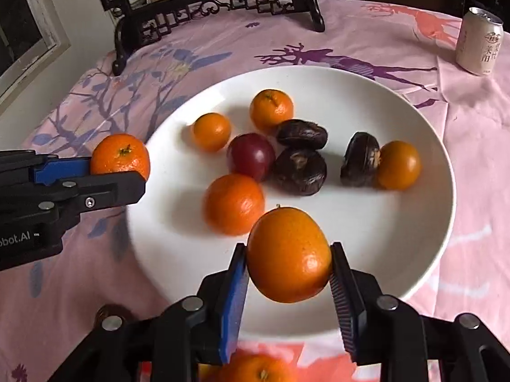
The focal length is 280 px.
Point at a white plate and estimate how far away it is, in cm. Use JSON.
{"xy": [393, 235], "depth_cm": 18.6}
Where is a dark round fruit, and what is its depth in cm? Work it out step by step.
Position in the image: (250, 153)
Endpoints: (227, 147), (272, 162)
Size in the image = sqrt((272 - 227)^2 + (162 - 147)^2) = 47 px
True size ≈ 3.7 cm
Distance = focal length * true size / size in the image = 280 * 3.7 / 47 = 22.0 cm
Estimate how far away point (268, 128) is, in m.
0.244
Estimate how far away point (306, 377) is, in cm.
14.3
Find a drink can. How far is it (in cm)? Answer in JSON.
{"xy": [481, 29], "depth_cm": 26.2}
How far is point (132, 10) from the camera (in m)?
0.388
